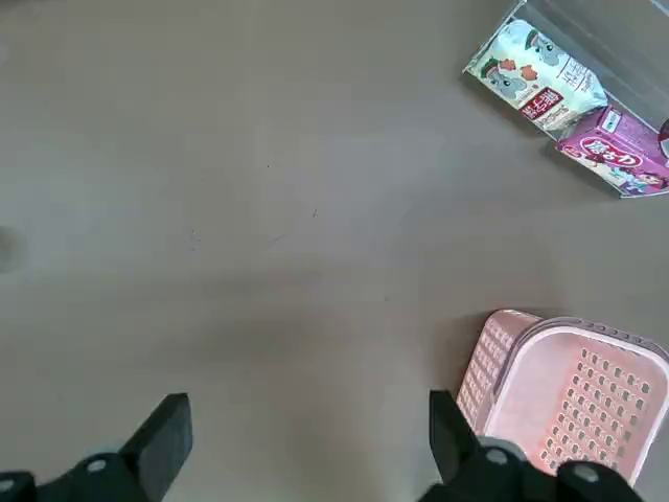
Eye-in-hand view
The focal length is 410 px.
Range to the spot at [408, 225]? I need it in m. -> 0.628
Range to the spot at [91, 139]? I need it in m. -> 0.621
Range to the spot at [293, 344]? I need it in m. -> 0.652
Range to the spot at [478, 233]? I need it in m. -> 0.628
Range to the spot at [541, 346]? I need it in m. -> 0.636
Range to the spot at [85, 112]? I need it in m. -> 0.617
